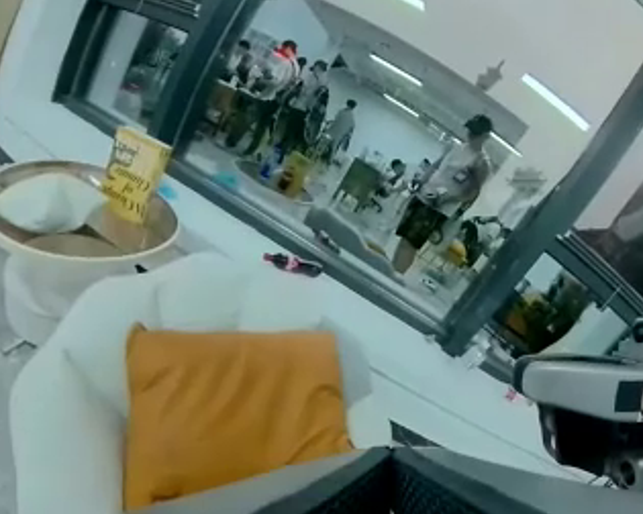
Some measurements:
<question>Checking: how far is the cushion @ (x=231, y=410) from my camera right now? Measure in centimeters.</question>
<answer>That's 59.1 centimeters.</answer>
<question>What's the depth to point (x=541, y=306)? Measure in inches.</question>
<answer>95.8 inches from the camera.</answer>
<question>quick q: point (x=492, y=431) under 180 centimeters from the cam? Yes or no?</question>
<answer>yes</answer>
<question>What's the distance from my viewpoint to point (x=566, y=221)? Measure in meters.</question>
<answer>Around 0.974 meters.</answer>
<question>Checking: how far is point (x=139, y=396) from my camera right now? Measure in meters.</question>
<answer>Its depth is about 0.555 meters.</answer>
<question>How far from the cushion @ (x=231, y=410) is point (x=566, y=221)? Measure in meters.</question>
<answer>It comes to 1.292 meters.</answer>
